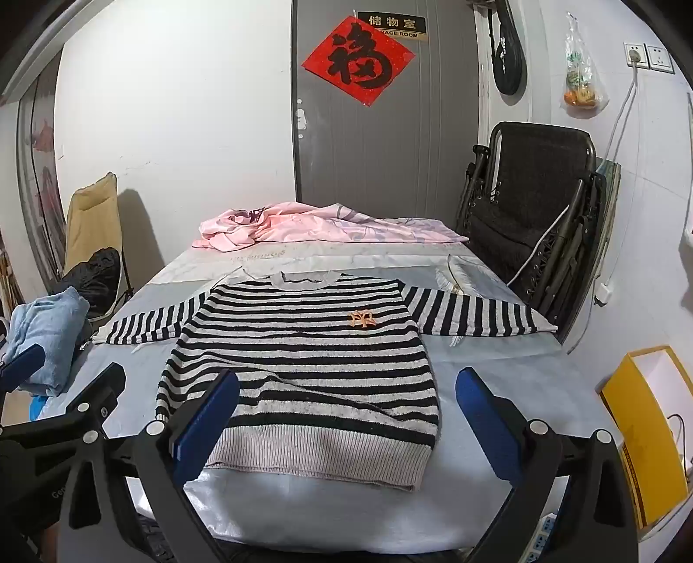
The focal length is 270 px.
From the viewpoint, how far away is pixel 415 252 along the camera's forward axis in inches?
30.19

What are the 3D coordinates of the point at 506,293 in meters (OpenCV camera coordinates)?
(0.374, 0.025, 0.547)

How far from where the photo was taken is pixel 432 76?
84.9 centimetres

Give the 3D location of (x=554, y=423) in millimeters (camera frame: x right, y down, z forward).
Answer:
(281, 186, 241)

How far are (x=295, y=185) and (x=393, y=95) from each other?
1.877 ft

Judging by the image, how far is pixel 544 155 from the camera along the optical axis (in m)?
0.610

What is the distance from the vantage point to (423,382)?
342mm

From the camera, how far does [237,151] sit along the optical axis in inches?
38.60

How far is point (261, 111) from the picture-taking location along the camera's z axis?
90.4 cm

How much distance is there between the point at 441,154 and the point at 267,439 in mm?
1175

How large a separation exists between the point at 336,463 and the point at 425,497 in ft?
0.342

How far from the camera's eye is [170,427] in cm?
6.3

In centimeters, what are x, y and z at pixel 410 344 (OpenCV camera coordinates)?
(10.2, 10.0, 41.0)

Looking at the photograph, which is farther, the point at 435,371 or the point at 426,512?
the point at 435,371

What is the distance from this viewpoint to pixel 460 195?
1.035 metres

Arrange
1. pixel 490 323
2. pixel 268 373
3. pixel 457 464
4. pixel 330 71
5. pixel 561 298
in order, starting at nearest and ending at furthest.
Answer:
pixel 457 464 → pixel 268 373 → pixel 490 323 → pixel 561 298 → pixel 330 71

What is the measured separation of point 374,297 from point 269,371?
26.4 centimetres

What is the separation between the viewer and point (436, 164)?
1.047 metres

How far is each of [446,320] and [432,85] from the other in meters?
1.008

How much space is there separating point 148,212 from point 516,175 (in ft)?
5.424

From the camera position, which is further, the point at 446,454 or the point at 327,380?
the point at 327,380

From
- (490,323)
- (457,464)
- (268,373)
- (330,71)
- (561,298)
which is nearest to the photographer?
(457,464)

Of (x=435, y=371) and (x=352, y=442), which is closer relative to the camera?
(x=352, y=442)
